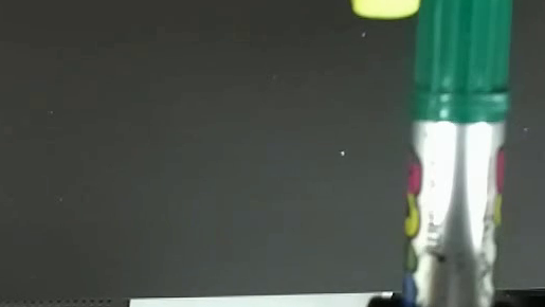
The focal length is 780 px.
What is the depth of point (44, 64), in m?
0.314
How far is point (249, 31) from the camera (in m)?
0.302
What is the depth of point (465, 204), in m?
0.150
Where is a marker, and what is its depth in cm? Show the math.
Position in the image: (453, 196)
Edges: (406, 208), (499, 216)
Size in the image = √((499 − 406)² + (216 − 208)²) = 93 px
True size ≈ 1.8 cm
Distance from the camera = focal length × true size ÷ size in the image = 780 × 1.8 ÷ 93 = 15.1 cm
